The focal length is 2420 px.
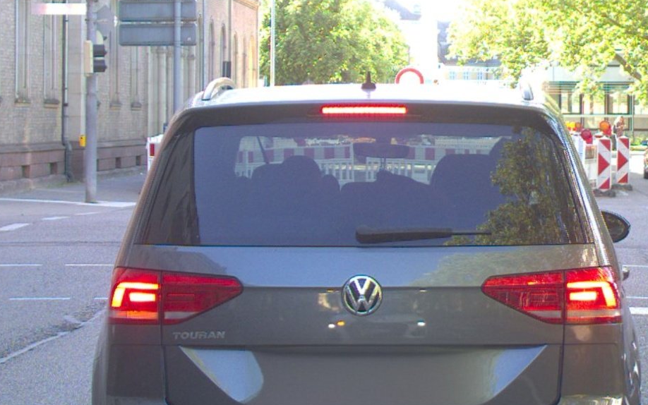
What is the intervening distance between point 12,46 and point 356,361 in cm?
3898

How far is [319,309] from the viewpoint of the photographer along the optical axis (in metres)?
7.27

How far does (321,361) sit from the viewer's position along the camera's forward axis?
7295 millimetres

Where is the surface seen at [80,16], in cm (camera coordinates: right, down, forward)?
(-518, -393, 5181)

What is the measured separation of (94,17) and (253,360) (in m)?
45.7

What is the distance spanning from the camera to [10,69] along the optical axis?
4567cm

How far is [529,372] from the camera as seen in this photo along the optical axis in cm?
729

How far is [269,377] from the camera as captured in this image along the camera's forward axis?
733 centimetres

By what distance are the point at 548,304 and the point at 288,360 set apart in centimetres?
80

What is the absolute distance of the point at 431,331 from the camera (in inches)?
287

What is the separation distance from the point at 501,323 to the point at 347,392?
1.66 ft

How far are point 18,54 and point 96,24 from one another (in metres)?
6.95

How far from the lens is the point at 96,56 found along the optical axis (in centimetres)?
5258

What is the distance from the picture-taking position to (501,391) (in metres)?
7.31

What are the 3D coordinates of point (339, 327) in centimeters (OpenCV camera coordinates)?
(5, 37, 727)

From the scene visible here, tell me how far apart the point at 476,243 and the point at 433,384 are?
17.3 inches

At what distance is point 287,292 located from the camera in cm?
731

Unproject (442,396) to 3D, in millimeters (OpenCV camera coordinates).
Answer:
(357, 581, 7294)
